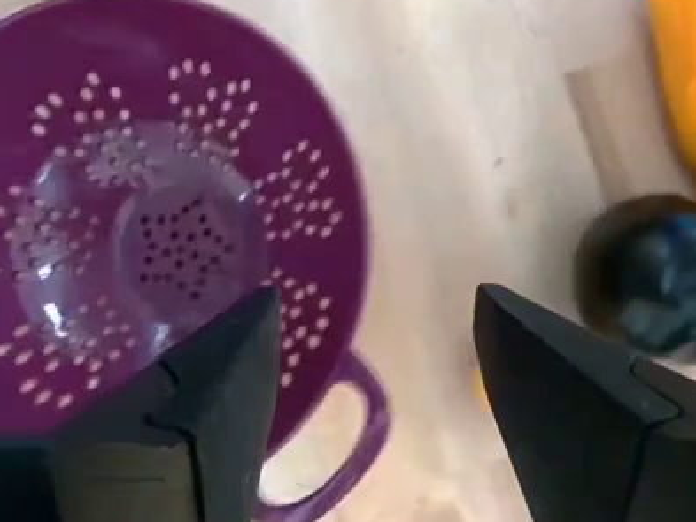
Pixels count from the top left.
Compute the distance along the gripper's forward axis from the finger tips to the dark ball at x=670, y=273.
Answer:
6.3 cm
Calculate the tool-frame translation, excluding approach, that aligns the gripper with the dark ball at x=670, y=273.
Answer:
right by 9.1 cm, down by 2.1 cm
